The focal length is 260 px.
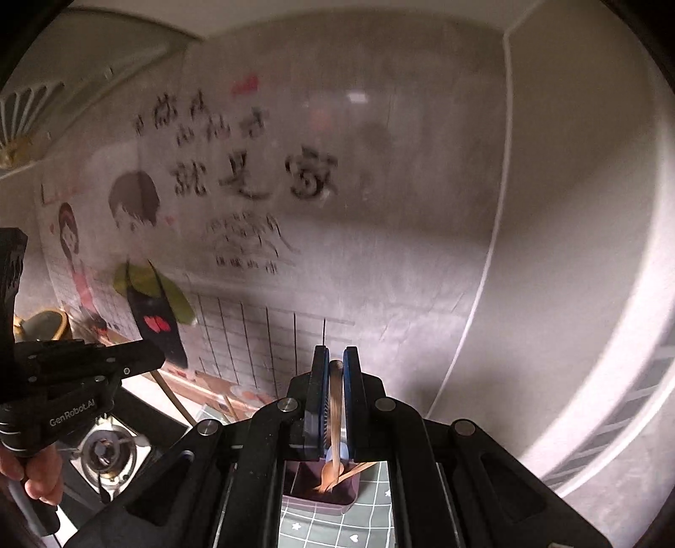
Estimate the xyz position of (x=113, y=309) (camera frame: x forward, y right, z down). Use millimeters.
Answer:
(464, -552, 54)

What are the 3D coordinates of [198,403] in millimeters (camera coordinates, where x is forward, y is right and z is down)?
(501, -321, 270)

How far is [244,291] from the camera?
34.1 cm

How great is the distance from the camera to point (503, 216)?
22.3 cm

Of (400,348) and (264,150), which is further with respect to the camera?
(400,348)

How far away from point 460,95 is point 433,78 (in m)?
0.032

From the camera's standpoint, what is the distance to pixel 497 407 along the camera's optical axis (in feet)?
0.584

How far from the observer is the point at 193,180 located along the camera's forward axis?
11.03 inches

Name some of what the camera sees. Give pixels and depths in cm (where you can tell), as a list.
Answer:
- holder (321, 491): 31.4 cm
- stove burner (111, 453)
- pale wooden utensil (336, 409)

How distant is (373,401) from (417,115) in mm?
250

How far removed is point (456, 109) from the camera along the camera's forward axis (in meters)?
0.193

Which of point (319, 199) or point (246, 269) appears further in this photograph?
point (246, 269)

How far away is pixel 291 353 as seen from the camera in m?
0.375

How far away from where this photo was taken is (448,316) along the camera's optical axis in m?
0.296

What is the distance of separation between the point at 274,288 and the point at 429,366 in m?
0.237

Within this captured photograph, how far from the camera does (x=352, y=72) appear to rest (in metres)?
0.195

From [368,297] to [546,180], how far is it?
23.0 cm

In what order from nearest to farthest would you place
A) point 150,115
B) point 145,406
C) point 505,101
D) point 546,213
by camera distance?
point 546,213 → point 505,101 → point 150,115 → point 145,406
